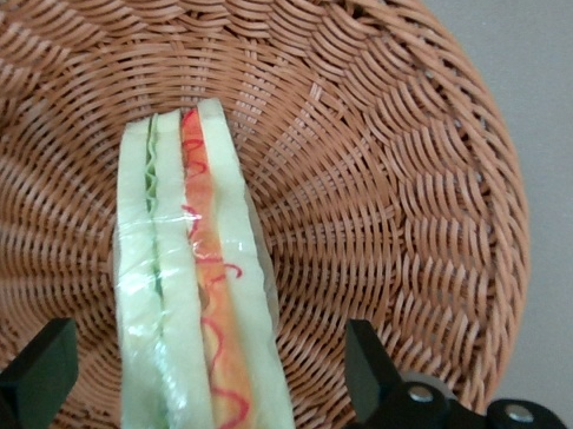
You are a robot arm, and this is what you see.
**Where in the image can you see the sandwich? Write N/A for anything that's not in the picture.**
(x=197, y=303)

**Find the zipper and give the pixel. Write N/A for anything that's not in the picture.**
N/A

